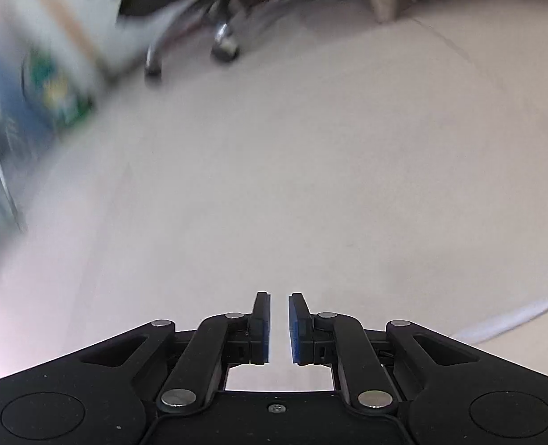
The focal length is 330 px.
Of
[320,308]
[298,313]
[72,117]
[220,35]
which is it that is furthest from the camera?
[72,117]

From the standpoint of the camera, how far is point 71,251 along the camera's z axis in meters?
0.445

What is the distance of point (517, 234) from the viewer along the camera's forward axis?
0.216m

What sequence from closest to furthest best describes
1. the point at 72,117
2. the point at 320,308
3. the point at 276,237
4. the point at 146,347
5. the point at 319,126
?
the point at 146,347, the point at 320,308, the point at 276,237, the point at 319,126, the point at 72,117

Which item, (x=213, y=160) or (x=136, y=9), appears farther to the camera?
(x=136, y=9)

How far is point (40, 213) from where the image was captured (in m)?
0.608

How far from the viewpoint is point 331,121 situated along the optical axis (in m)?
0.395

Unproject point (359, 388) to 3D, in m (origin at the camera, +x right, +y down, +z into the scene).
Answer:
(0.018, 0.035, 0.064)

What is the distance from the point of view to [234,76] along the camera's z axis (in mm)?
611

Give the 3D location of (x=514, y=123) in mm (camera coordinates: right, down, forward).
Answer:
(260, -109, 284)

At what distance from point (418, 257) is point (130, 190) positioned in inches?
16.26

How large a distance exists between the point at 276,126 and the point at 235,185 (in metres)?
0.109

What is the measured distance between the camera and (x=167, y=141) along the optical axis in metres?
0.534

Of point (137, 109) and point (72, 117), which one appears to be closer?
point (137, 109)

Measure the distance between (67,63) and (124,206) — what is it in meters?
1.064

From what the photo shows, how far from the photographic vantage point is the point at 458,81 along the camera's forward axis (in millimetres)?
361

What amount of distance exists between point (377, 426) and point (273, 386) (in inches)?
7.45

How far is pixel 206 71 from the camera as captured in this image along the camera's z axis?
0.696m

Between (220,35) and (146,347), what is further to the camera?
(220,35)

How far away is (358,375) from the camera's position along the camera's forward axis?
70 millimetres

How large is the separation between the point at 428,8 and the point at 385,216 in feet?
1.847

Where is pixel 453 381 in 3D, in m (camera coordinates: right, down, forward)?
(0.039, 0.035, 0.060)

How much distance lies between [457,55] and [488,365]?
49.2 centimetres
